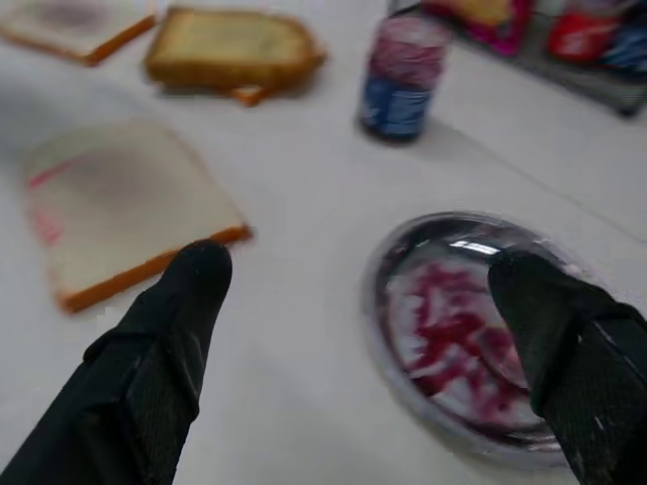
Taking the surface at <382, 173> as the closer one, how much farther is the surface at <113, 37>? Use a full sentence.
The depth of the surface at <113, 37> exceeds that of the surface at <382, 173> by 2.8 inches.

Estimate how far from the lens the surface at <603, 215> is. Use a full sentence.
From the look of it, the surface at <603, 215> is 11.5 inches from the camera.

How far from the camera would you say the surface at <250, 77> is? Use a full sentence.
In camera coordinates, the surface at <250, 77> has a depth of 12.7 inches.

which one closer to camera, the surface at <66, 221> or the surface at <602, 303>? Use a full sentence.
Depth-wise, of the surface at <66, 221> and the surface at <602, 303>, the nearer is the surface at <602, 303>.

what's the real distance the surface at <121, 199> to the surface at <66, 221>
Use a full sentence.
Going straight from the surface at <121, 199> to the surface at <66, 221> covers 1.3 inches.

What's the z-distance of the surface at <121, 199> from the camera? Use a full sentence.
From where the picture was taken, the surface at <121, 199> is about 9.4 inches away.

